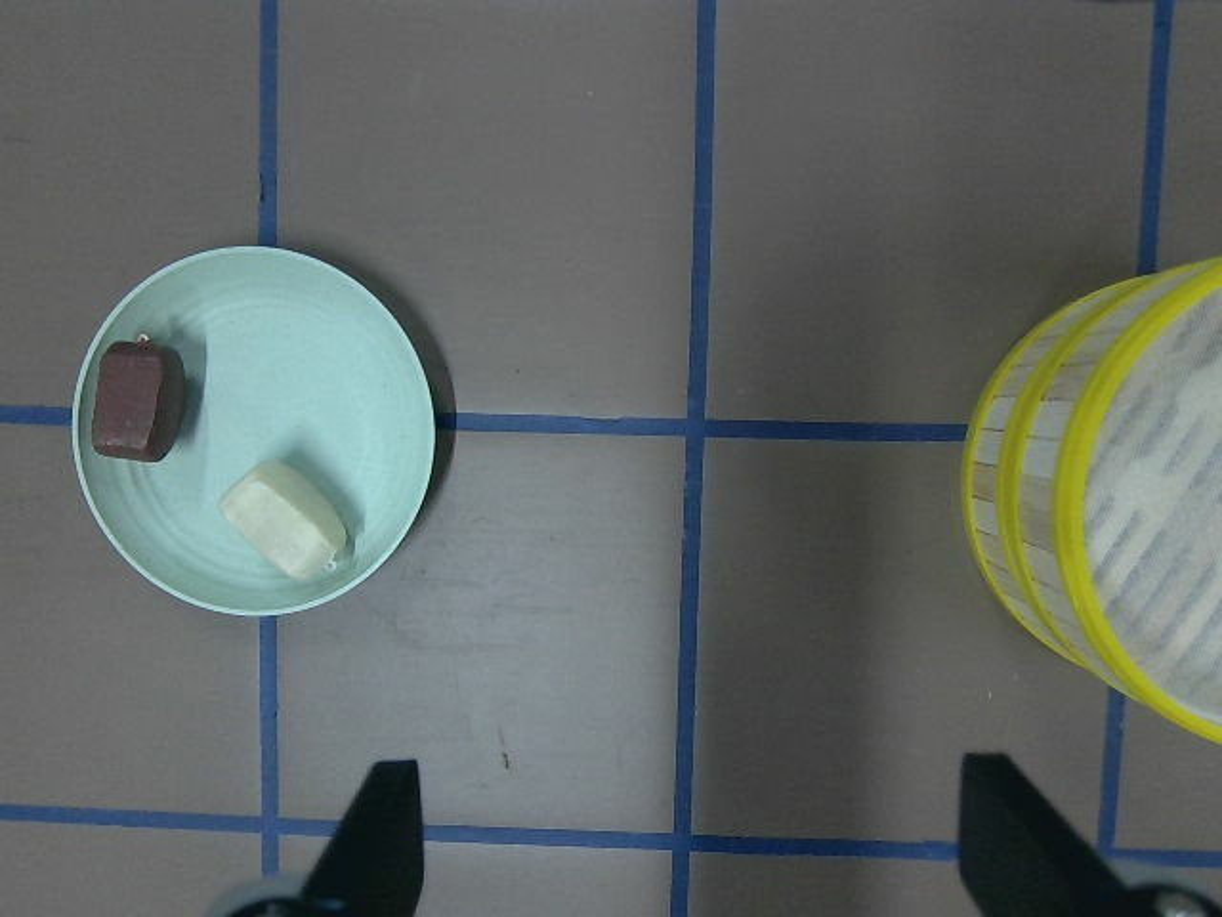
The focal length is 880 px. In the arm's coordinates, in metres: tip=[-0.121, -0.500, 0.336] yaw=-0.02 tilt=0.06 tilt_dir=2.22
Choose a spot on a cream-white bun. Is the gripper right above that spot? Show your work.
Cream-white bun: pixel (289, 522)
Spot straight below the gripper: (662, 530)
Gap right in the image: about -0.194 m
Gap up in the image: about 0.010 m
Image right, in the arm's axes = (cos(yaw), sin(yaw)) = (cos(-0.02), sin(-0.02)) = (1.000, -0.020)
Image up, in the arm's axes = (-sin(yaw), cos(yaw)) = (0.020, 1.000)
Move = gap right * image right + gap up * image up = -0.194 * (1.000, -0.020) + 0.010 * (0.020, 1.000) = (-0.194, 0.014) m
Goal = tip + move = (-0.121, -0.500) + (-0.194, 0.014) = (-0.315, -0.486) m
Length of the move = sqrt((-0.194)^2 + 0.014^2) = 0.195 m
Lined up (within 0.02 m)? 0.195 >= 0.02, so no
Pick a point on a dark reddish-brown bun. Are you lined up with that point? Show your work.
Dark reddish-brown bun: pixel (134, 400)
Spot straight below the gripper: (662, 530)
Gap right in the image: about -0.275 m
Gap up in the image: about 0.074 m
Image right, in the arm's axes = (cos(yaw), sin(yaw)) = (cos(-0.02), sin(-0.02)) = (1.000, -0.020)
Image up, in the arm's axes = (-sin(yaw), cos(yaw)) = (0.020, 1.000)
Move = gap right * image right + gap up * image up = -0.275 * (1.000, -0.020) + 0.074 * (0.020, 1.000) = (-0.274, 0.080) m
Goal = tip + move = (-0.121, -0.500) + (-0.274, 0.080) = (-0.395, -0.420) m
Length of the move = sqrt((-0.274)^2 + 0.080^2) = 0.285 m
Lined up (within 0.02 m)? 0.285 >= 0.02, so no
